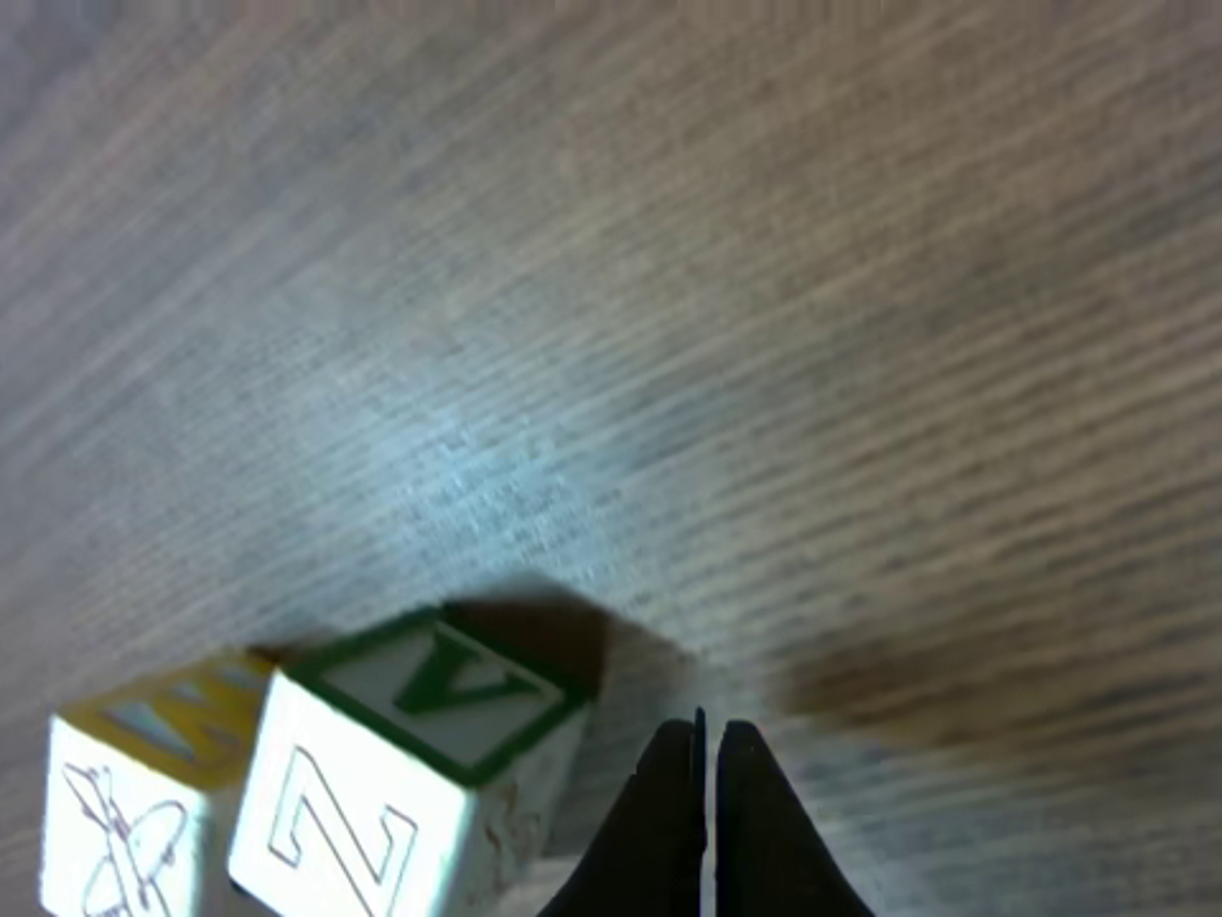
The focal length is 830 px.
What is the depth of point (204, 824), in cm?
10.4
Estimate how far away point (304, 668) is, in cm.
9.9
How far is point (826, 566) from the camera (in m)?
0.103
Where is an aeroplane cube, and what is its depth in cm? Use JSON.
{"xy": [421, 727], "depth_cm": 9.6}
